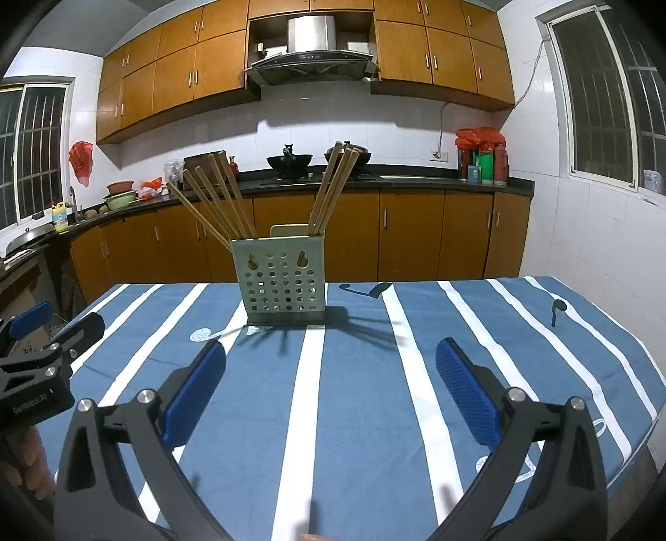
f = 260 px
farther from viewpoint the pale green perforated utensil holder at pixel (283, 281) vs pixel (457, 253): pixel (457, 253)
nearest to cam (pixel (508, 307)|the blue striped tablecloth at pixel (354, 374)): the blue striped tablecloth at pixel (354, 374)
pixel (456, 123) z-depth: 171.8cm
depth excess of pixel (166, 102) over pixel (278, 321): 93.3cm
depth of pixel (293, 443): 20.3cm
est. distance the blue striped tablecloth at pixel (354, 374) to the pale green perforated utensil holder at pixel (283, 281): 16.3cm
